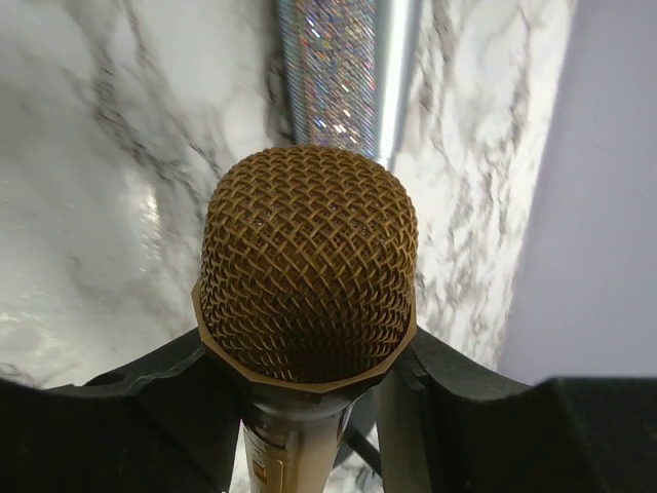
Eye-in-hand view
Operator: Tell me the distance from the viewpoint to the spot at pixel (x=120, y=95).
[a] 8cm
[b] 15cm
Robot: [b]
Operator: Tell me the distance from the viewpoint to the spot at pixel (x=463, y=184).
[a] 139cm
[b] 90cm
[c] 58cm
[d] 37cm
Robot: [d]
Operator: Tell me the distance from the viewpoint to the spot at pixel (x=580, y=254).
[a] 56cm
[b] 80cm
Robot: [a]
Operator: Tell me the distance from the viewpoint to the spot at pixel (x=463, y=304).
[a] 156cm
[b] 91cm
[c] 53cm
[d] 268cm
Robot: [c]
